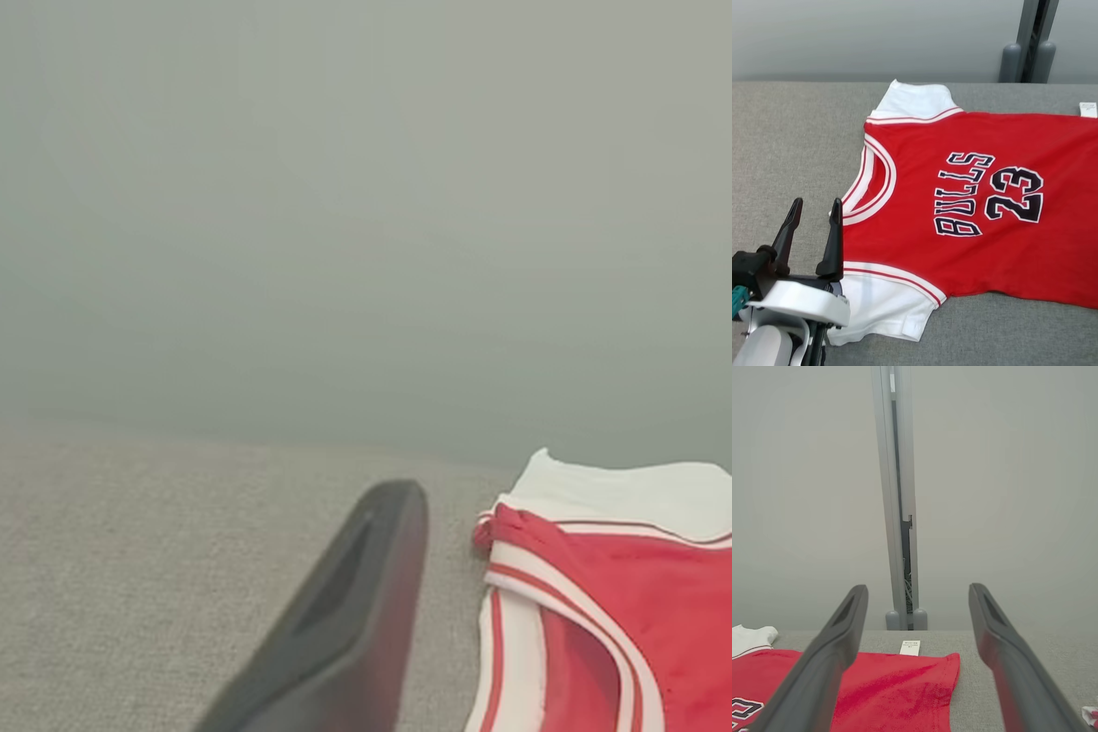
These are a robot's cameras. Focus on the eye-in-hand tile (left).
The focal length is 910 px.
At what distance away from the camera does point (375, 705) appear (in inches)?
3.31

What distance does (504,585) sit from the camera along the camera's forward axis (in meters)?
0.328

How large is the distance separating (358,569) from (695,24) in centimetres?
59.9

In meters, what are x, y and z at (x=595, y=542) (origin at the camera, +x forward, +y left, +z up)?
(0.351, -0.088, -0.069)

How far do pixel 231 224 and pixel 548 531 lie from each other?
405 mm

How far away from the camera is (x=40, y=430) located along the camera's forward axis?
462 mm

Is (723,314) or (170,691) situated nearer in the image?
(170,691)

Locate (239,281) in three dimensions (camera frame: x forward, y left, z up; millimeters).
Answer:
(693, 83, 57)

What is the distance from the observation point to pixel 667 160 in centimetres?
62.7

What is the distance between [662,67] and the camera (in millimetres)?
605

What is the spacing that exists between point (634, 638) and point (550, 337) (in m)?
0.411

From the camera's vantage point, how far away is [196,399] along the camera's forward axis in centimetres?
73.2

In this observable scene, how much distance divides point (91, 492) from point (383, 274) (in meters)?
0.322

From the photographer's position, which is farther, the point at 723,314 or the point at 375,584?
the point at 723,314

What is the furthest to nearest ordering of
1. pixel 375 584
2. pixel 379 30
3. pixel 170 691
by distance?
pixel 379 30 → pixel 170 691 → pixel 375 584

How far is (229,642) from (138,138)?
17.13 inches

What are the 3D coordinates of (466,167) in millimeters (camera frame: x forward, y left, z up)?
(645, -69, 137)

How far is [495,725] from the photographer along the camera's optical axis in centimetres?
27.0

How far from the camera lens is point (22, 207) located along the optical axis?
687mm

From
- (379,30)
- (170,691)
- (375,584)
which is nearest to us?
(375,584)

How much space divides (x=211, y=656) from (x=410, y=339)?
41.9cm

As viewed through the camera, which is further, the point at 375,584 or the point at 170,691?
the point at 170,691

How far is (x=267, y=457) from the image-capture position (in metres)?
0.447
